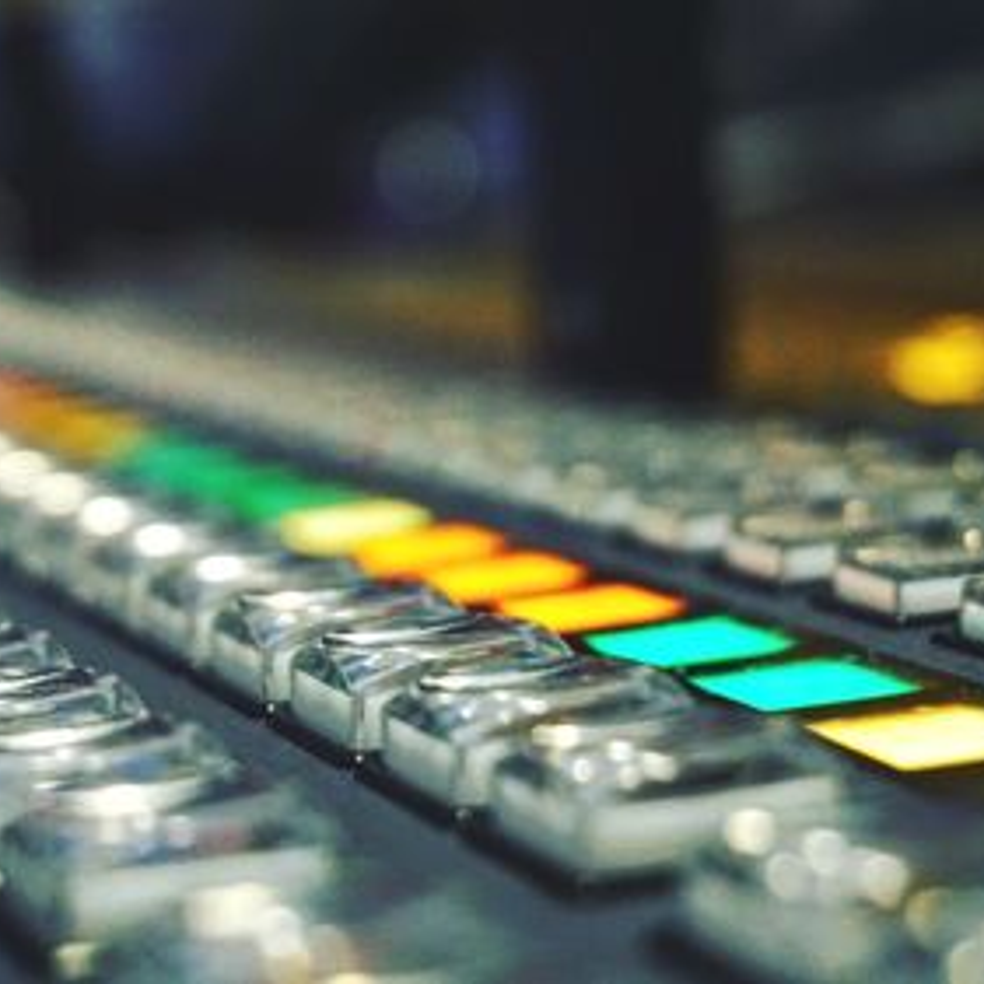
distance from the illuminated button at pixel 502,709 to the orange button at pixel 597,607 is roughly 6.1 centimetres
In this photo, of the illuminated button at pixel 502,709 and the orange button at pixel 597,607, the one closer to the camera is the illuminated button.
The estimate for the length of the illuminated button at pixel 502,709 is 1.8 centimetres.
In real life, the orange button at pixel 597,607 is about 1.4 centimetres long.
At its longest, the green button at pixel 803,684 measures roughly 1.5 centimetres.
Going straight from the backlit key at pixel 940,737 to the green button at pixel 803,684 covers 1.5 centimetres.
